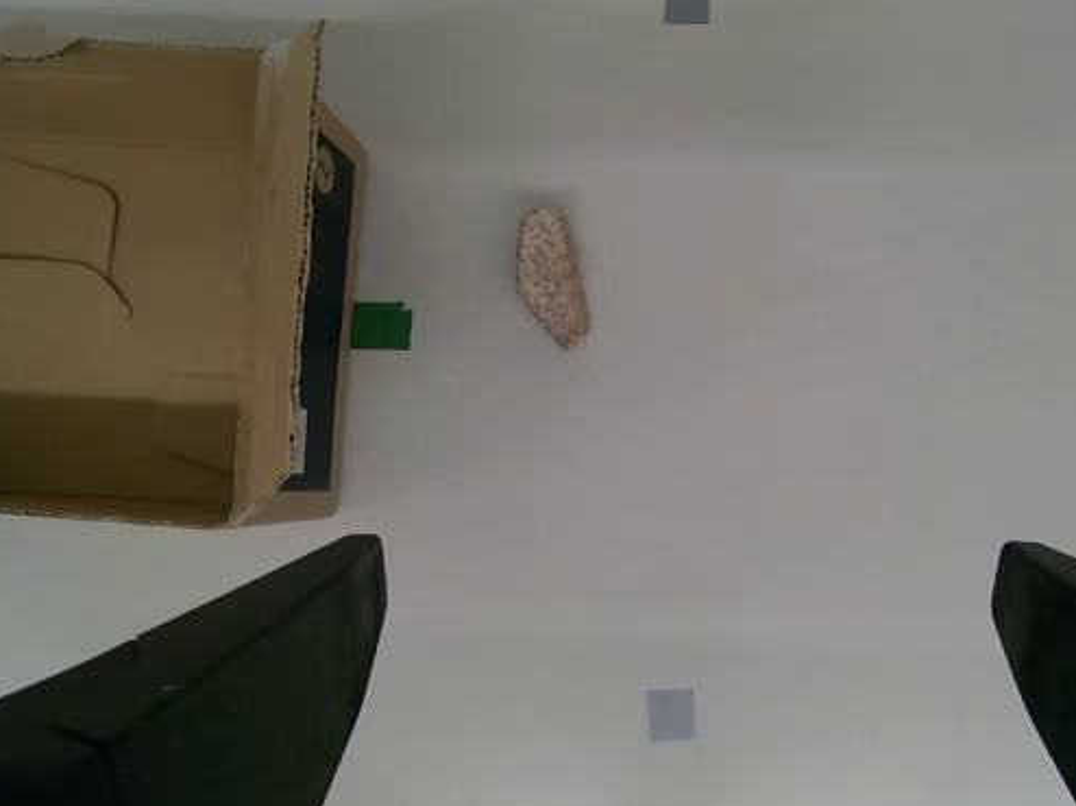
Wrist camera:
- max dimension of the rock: 2.6 inches
